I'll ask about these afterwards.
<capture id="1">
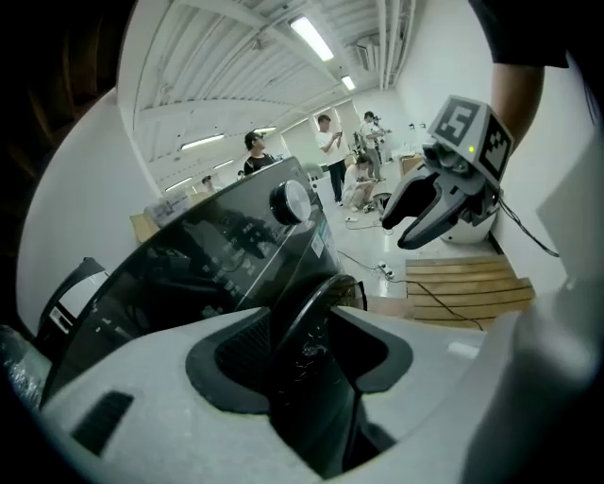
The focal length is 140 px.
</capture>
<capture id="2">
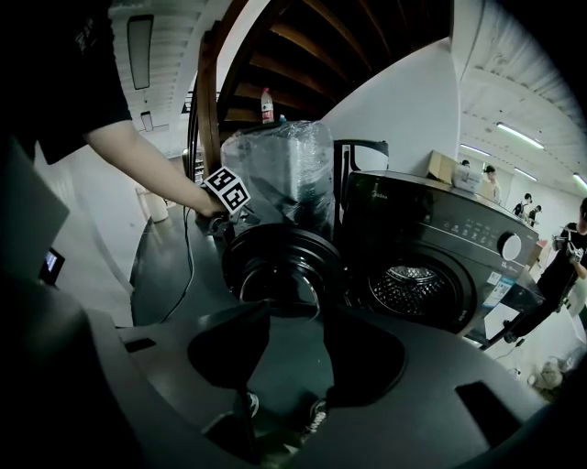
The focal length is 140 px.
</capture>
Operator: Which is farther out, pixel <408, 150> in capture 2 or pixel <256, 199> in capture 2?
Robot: pixel <408, 150> in capture 2
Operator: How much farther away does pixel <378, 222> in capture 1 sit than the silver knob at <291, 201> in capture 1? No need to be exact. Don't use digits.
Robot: one hundred sixty-one centimetres
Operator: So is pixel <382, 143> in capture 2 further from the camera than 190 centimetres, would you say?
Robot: no
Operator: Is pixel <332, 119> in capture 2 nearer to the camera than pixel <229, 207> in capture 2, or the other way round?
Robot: pixel <229, 207> in capture 2
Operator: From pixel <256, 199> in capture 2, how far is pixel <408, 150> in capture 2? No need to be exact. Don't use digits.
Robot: one hundred fifty-nine centimetres
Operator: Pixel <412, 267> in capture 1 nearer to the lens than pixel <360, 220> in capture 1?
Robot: yes
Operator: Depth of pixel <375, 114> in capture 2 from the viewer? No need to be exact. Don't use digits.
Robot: one hundred eleven centimetres
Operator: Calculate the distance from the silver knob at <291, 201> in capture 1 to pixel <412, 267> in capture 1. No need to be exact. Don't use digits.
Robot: one hundred twenty-nine centimetres
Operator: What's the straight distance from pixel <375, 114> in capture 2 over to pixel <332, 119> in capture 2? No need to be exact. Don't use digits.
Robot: fifty-four centimetres
